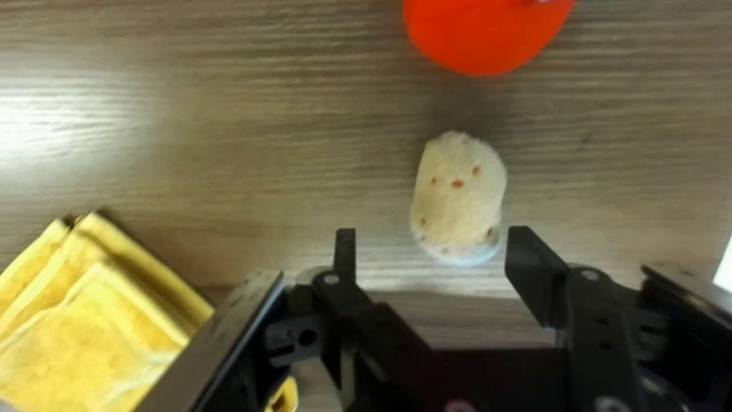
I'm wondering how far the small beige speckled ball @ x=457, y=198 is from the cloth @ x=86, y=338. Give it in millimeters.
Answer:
About 237 mm
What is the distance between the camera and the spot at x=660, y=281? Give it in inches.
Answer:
About 4.4 in
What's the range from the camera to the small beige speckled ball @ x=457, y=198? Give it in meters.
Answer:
About 0.162 m
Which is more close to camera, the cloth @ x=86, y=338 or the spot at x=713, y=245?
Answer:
The spot at x=713, y=245
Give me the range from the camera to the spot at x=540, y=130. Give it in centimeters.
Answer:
About 17.7 cm
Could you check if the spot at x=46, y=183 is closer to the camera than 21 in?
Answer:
Yes
